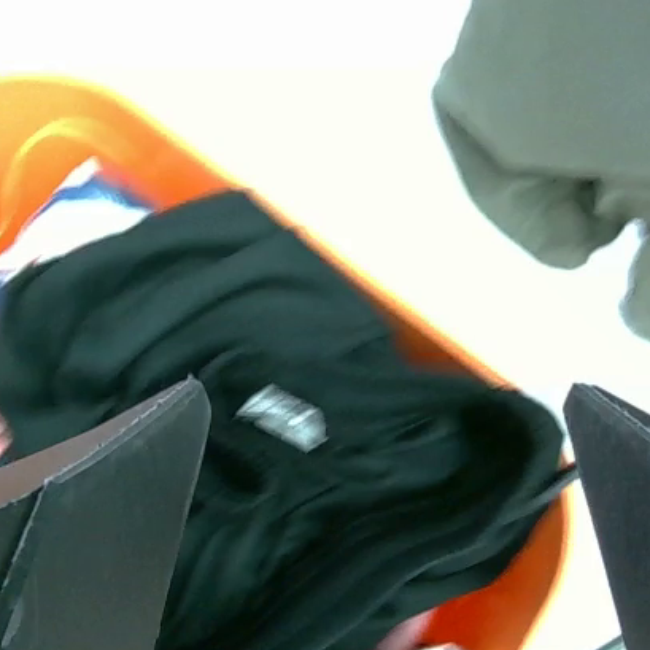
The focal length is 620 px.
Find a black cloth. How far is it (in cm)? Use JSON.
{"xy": [317, 549], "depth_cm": 29.4}
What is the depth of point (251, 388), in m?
0.275
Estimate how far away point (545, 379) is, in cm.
48.1
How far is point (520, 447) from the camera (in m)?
0.277
